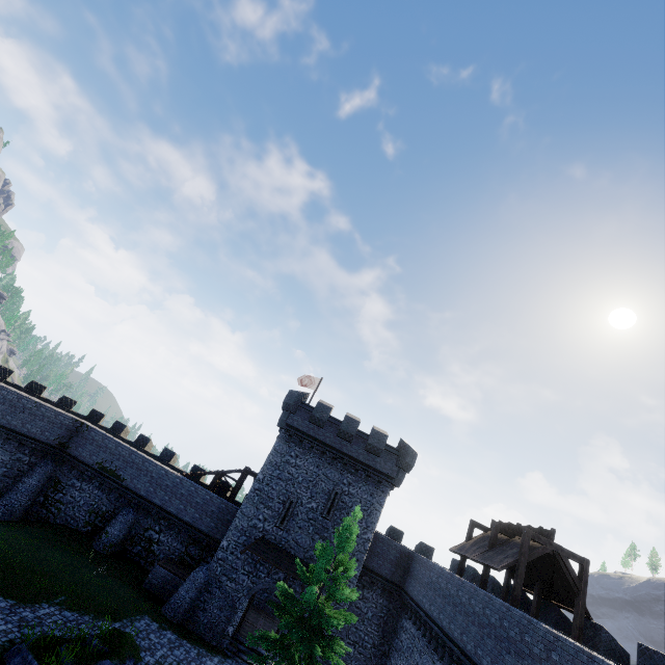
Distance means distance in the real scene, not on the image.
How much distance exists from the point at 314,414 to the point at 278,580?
38.2ft

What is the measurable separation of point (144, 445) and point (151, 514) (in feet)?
25.8

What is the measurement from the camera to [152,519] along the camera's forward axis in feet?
90.1

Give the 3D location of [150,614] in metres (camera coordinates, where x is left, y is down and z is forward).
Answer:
(11.30, 17.49, 20.61)

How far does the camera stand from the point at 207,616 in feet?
72.0

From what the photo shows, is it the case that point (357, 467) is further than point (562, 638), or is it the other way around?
point (357, 467)

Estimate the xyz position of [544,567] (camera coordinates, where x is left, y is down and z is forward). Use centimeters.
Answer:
(-1092, 1210, 1709)

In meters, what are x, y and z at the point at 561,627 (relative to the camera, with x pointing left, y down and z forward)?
(-11.40, 14.66, 16.55)

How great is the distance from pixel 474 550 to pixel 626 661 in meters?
6.76

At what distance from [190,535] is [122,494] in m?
6.85

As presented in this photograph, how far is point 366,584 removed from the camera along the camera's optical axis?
85.1 feet

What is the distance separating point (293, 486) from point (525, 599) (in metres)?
16.1

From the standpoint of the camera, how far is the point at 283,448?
88.8 feet

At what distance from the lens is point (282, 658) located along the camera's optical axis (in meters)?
14.5

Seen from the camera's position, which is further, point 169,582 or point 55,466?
point 55,466

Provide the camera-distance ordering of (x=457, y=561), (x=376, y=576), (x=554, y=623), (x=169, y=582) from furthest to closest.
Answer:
(x=457, y=561), (x=376, y=576), (x=169, y=582), (x=554, y=623)

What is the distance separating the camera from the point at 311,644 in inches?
584

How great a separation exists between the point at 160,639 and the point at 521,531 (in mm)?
21222

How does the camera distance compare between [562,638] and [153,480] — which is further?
[153,480]

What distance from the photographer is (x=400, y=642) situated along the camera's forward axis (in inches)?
894

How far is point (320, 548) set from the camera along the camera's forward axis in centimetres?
1803

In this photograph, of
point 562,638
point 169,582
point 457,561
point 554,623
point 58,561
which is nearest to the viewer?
point 562,638

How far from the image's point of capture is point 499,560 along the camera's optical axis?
53.8 feet
